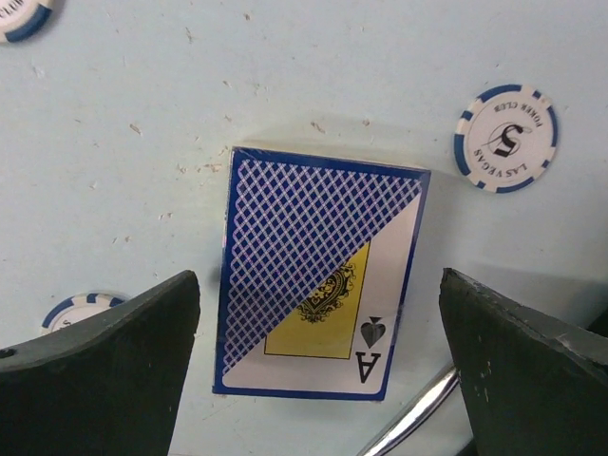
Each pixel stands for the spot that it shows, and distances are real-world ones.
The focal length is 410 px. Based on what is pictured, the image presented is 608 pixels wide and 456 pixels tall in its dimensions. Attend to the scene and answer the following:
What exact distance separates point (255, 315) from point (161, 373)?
3.7cm

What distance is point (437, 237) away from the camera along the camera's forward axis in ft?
0.525

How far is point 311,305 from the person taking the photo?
142 millimetres

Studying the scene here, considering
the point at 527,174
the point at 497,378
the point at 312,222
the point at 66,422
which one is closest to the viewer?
the point at 66,422

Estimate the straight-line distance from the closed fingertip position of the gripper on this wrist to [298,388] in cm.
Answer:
4.3

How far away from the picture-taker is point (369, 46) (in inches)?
5.45

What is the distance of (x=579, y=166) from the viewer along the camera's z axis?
0.512 feet

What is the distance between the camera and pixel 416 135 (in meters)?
0.148

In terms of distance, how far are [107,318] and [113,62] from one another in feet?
0.283

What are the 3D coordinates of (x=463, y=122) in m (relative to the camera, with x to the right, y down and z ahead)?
(0.058, -0.039, 0.147)

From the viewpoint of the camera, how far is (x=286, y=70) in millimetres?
139

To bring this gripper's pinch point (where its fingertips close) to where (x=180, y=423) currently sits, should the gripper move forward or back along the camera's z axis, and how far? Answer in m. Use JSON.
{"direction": "forward", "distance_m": 0.028}

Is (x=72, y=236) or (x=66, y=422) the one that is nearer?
(x=66, y=422)

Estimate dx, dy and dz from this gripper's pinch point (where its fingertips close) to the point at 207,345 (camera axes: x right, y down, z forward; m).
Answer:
(-0.044, 0.030, 0.018)

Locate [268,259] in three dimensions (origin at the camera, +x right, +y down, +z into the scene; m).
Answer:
(-0.012, 0.011, 0.136)

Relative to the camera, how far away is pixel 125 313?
0.327ft

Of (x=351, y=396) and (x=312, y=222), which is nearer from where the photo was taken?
(x=312, y=222)

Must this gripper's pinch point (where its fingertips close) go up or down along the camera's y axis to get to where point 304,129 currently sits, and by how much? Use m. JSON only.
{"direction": "up", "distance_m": 0.052}

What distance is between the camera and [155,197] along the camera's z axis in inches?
5.85

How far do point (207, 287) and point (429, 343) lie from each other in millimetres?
96

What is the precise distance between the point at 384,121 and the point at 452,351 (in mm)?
82

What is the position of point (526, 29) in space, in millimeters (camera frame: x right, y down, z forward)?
(79, -70, 140)

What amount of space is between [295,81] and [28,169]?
0.317 feet

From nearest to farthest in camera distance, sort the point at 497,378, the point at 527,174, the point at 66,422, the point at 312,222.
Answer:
the point at 66,422 < the point at 497,378 < the point at 312,222 < the point at 527,174

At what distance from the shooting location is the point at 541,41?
0.142 m

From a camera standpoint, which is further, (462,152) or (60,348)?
(462,152)

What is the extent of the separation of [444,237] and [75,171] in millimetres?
138
